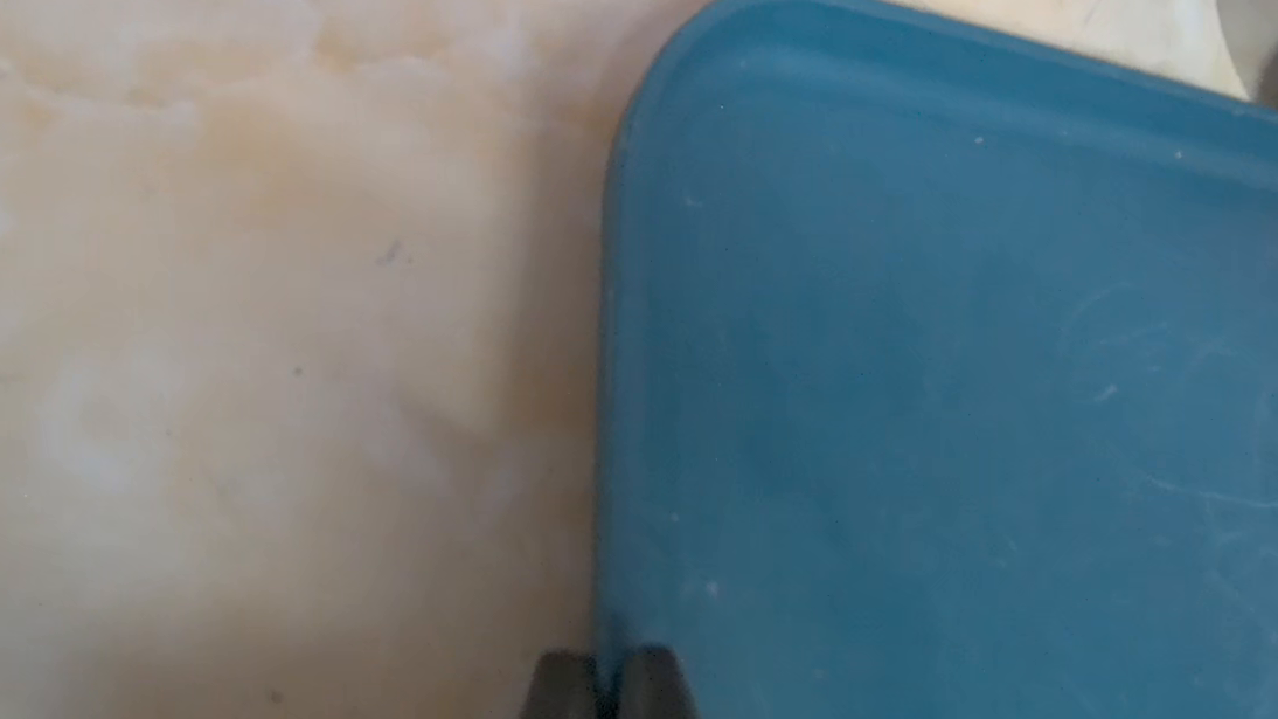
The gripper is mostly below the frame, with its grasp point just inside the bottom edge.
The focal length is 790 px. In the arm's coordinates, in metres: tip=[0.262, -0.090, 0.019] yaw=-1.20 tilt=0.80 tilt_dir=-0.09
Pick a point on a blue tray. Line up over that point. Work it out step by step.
Blue tray: at (1159, 440)
Spot straight below the gripper: (600, 699)
Offset right in the picture ≈ 0.108 m
Offset up in the picture ≈ 0.029 m
Picture right, in the arm's axes = (cos(yaw), sin(yaw)) = (cos(-1.20), sin(-1.20)) = (0.362, -0.932)
Picture up, in the arm's axes = (-sin(yaw), cos(yaw)) = (0.932, 0.362)
Move = offset right × picture right + offset up × picture up = 0.108 × (0.362, -0.932) + 0.029 × (0.932, 0.362) = (0.066, -0.090) m
Target = tip + move = (0.262, -0.090) + (0.066, -0.090) = (0.328, -0.180) m
Length of the move = √(0.066² + (-0.090)²) = 0.112 m
Lined up already (within 0.02 m)? 0.112 ≥ 0.02, so no
